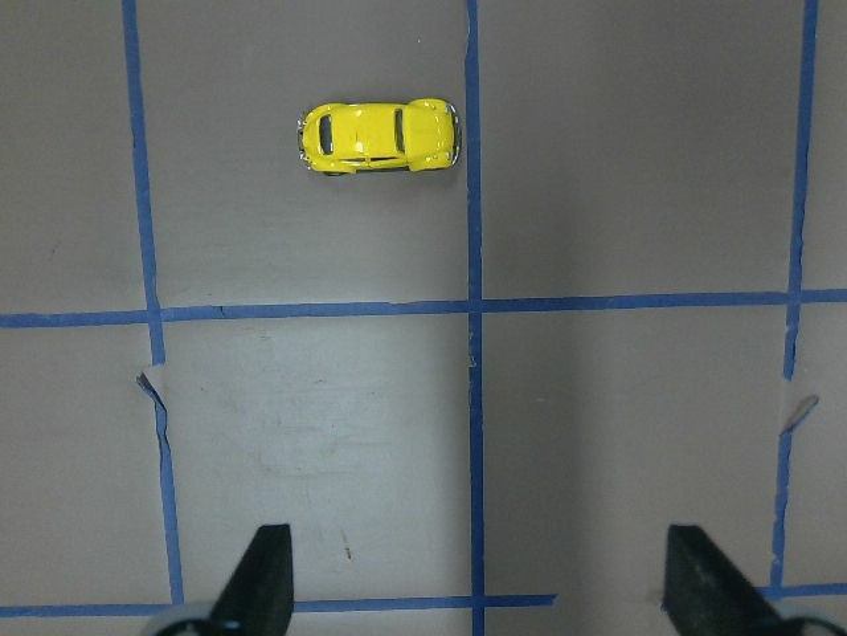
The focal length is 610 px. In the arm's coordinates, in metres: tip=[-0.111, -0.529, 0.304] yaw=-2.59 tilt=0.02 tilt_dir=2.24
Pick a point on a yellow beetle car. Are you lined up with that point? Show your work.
Yellow beetle car: pixel (416, 135)
Going straight down, the gripper lands at: (442, 344)
Gap right in the picture: about -0.017 m
Gap up in the picture: about 0.149 m
Picture right, in the arm's axes = (cos(yaw), sin(yaw)) = (cos(-2.59), sin(-2.59)) = (-0.852, -0.524)
Picture up, in the arm's axes = (-sin(yaw), cos(yaw)) = (0.524, -0.852)
Move = gap right * picture right + gap up * picture up = -0.017 * (-0.852, -0.524) + 0.149 * (0.524, -0.852) = (0.093, -0.118) m
Target = tip + move = (-0.111, -0.529) + (0.093, -0.118) = (-0.018, -0.647) m
Distance to move = sqrt(0.093^2 + (-0.118)^2) = 0.150 m
Lined up (within 0.02 m)? 0.150 >= 0.02, so no
